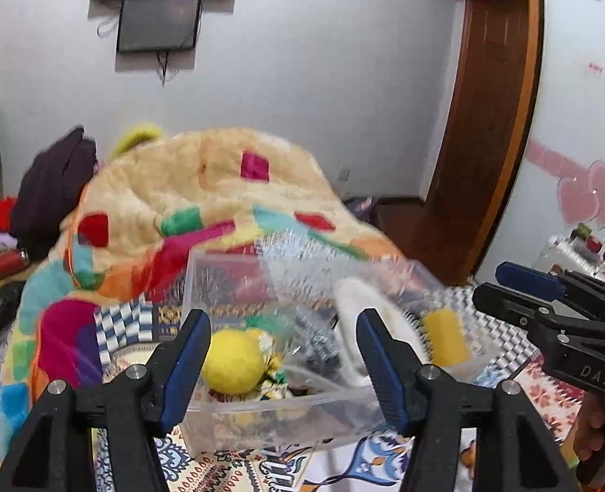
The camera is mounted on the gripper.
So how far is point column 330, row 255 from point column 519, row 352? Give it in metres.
About 0.330 metres apart.
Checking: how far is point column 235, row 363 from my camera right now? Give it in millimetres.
I'd say 185 millimetres.
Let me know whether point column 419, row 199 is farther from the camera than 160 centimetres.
yes
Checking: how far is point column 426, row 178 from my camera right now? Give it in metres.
About 2.330 metres.
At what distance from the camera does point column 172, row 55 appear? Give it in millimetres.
About 1125 millimetres.
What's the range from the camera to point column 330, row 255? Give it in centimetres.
Roughly 42.9 centimetres.
